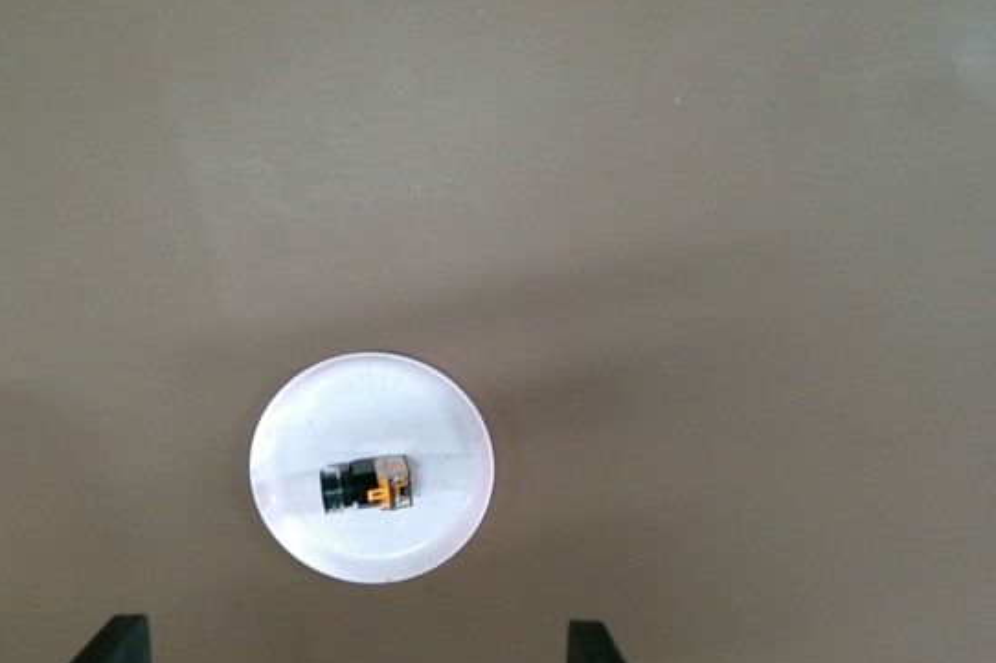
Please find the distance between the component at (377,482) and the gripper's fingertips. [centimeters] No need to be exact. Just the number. 36
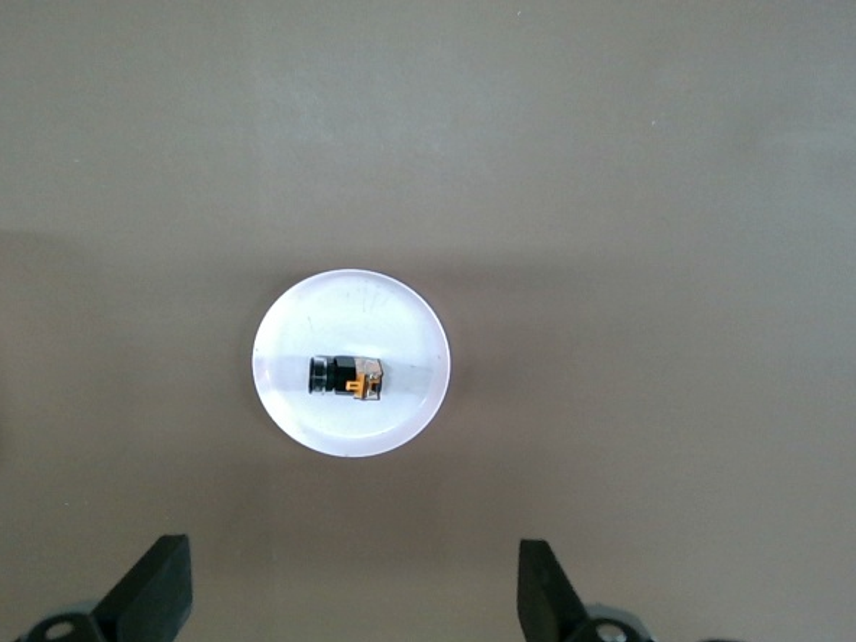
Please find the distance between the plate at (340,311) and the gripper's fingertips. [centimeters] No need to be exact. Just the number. 38
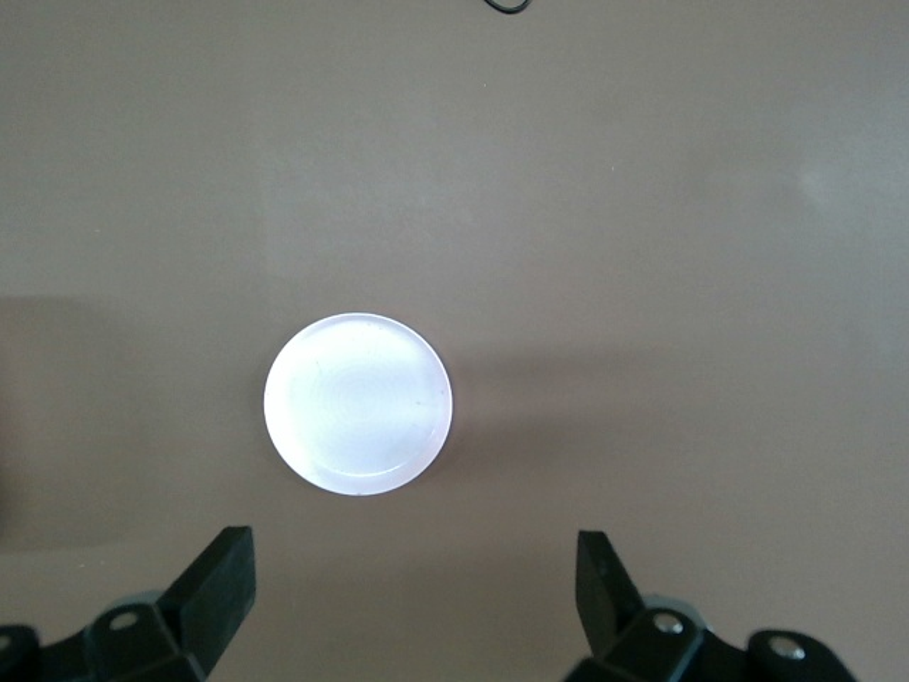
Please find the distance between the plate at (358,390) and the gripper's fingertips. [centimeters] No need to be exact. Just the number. 40
